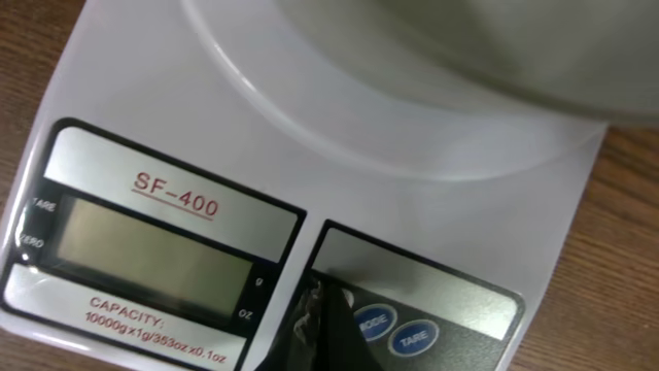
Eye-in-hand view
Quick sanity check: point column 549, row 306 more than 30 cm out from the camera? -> No.
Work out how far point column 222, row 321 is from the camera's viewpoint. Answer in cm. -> Around 9.6 cm.
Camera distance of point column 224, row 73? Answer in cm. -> Around 8.7 cm.
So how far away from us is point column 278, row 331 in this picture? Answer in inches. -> Around 3.8 in.
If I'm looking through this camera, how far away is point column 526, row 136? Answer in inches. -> Around 3.7 in.
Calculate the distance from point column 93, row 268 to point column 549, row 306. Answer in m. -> Around 0.156 m.
